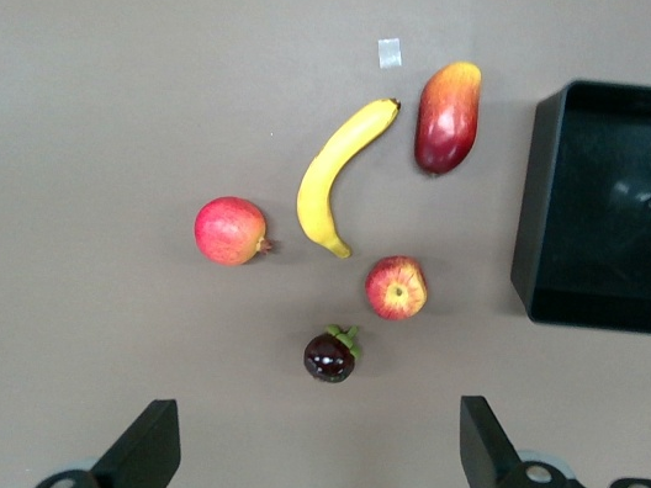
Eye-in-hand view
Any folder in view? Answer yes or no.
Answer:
No.
